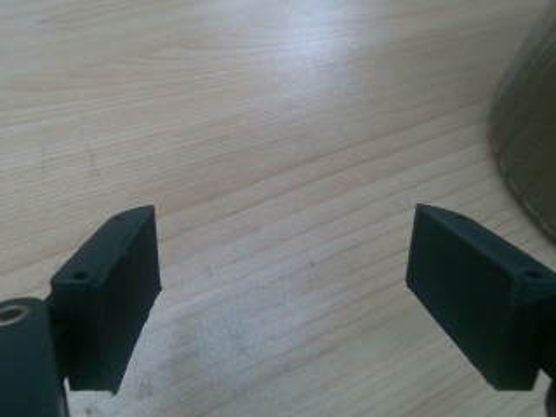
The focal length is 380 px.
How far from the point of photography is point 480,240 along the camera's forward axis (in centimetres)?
8.1

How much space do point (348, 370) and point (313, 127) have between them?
11.1 centimetres

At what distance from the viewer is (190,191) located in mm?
161

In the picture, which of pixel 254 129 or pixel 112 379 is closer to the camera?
pixel 112 379

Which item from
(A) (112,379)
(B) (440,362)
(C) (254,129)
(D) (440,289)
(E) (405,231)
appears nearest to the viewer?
(A) (112,379)

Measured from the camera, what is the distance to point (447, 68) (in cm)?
22.3

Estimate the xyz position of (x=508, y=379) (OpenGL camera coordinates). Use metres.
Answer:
(0.043, -0.032, -0.075)

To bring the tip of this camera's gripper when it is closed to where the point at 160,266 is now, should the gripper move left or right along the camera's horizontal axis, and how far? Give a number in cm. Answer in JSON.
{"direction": "left", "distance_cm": 4.4}

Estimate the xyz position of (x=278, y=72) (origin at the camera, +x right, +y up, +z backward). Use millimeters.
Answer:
(0, 75, -207)

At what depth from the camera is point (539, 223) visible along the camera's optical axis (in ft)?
0.57

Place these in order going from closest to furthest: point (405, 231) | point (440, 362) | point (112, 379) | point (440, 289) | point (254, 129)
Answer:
point (112, 379) < point (440, 289) < point (440, 362) < point (405, 231) < point (254, 129)

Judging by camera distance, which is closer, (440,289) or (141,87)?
(440,289)

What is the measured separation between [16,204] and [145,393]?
0.10m

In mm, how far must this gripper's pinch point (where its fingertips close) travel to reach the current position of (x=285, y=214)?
47

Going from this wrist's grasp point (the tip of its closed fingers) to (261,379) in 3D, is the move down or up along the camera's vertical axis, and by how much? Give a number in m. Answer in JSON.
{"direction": "down", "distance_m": 0.050}

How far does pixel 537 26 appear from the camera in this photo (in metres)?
0.17

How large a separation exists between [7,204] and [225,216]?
0.300ft

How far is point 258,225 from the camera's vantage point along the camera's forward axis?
0.16m

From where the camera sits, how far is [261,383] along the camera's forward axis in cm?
12.5

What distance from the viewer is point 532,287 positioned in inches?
2.71

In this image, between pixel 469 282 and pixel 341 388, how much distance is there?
0.07 m

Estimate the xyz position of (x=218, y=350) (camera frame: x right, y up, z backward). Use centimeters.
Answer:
(-2.1, -4.9, -12.9)

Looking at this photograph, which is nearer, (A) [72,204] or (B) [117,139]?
(A) [72,204]

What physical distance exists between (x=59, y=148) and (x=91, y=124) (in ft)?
0.06

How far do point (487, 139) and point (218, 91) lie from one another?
5.41 inches

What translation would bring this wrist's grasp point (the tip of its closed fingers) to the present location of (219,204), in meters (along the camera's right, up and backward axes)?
(-0.024, 0.009, -0.046)

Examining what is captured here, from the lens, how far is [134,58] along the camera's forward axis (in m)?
0.20
